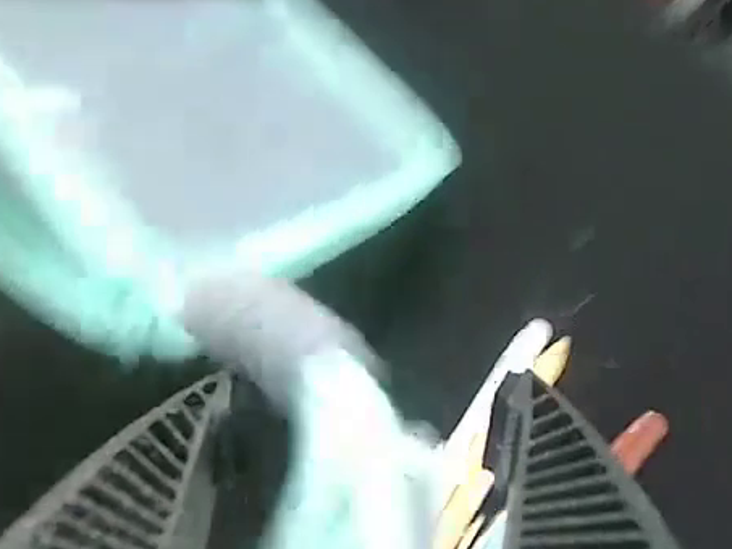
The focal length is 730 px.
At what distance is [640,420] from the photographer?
0.313 m

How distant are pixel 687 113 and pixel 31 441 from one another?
0.346m

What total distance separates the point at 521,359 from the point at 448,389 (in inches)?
1.41

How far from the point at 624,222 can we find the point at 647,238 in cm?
1.3

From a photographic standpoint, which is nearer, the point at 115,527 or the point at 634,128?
the point at 115,527

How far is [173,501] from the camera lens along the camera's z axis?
0.318 ft

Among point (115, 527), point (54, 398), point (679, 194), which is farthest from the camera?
point (679, 194)

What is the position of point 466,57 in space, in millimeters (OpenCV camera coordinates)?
(50, -109, 375)

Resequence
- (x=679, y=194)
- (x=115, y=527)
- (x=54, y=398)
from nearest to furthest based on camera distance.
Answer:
(x=115, y=527), (x=54, y=398), (x=679, y=194)

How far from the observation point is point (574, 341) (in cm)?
32.4

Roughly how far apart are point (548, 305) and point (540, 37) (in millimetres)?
149

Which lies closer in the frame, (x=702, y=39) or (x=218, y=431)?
(x=218, y=431)

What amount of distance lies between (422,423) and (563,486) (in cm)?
19.5

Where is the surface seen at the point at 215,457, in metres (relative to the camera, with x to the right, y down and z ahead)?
(-0.024, 0.029, 0.115)

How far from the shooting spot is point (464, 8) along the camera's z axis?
38.6 centimetres

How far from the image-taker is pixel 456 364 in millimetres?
307

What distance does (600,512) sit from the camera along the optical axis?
9.6 centimetres

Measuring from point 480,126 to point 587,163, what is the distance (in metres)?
0.055

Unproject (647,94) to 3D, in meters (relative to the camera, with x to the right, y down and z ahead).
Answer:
(0.144, -0.092, 0.389)

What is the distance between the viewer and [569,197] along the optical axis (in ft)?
1.163

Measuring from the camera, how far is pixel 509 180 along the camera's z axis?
0.352 m

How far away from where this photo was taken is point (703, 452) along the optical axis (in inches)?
12.40

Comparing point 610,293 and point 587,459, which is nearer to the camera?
point 587,459
